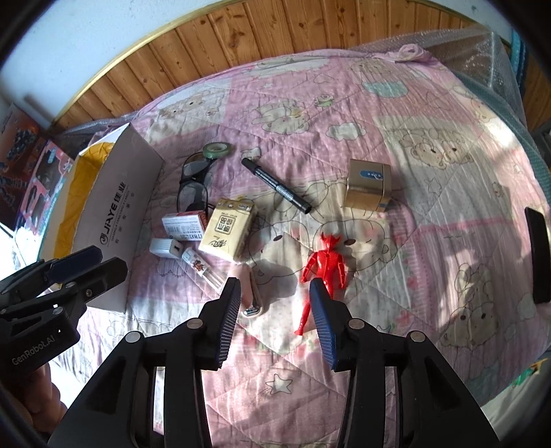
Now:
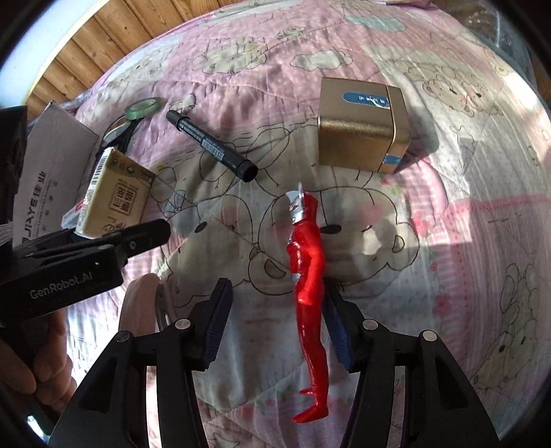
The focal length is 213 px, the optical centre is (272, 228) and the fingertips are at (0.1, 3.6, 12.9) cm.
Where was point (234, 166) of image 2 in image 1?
[300, 205]
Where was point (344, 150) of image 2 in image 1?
[358, 200]
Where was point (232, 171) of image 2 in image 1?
[297, 207]
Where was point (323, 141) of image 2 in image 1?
[348, 196]
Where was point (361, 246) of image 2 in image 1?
[365, 250]
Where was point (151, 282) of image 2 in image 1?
[246, 268]
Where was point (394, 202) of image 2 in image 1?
[383, 227]
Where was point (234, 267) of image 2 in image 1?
[298, 261]
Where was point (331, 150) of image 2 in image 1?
[351, 200]
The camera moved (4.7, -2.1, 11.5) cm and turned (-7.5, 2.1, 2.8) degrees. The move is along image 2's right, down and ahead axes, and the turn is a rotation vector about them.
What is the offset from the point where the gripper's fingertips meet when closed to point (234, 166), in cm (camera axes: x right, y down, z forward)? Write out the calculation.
In image 1: (300, 205)
Lens distortion: small
Corrected for the turn = (300, 205) rotated by (7.5, -2.1, -2.8) degrees = (291, 175)
Disparity in x = 291 - 234 = 57 px
Pixels from centre = 291 - 272 = 19 px
Depth = (focal length * move right - pixels from centre * move ahead) / disparity = (213 * 4.7 - 19 * 11.5) / 57 = (1001.1 - 218.5) / 57 = 782.6 / 57 = 13.7 cm
Right of the camera ≈ -2.6 cm
Down from the camera ≈ -4.1 cm
Offset = (right, down, depth) - fingertips = (-2.6, -4.1, 13.7) - (0.1, 3.6, 12.9) = (-2.7, -7.7, 0.8) cm
Between the fingers? no
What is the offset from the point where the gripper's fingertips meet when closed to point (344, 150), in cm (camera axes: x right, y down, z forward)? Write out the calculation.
In image 1: (358, 200)
Lens distortion: too large to triangulate
Estimated depth ≈ 11.5 cm
Right of the camera ≈ 4.2 cm
Down from the camera ≈ -4.6 cm
Offset = (right, down, depth) - fingertips = (4.2, -4.6, 11.5) - (0.1, 3.6, 12.9) = (4.1, -8.2, -1.4) cm
Between the fingers? no
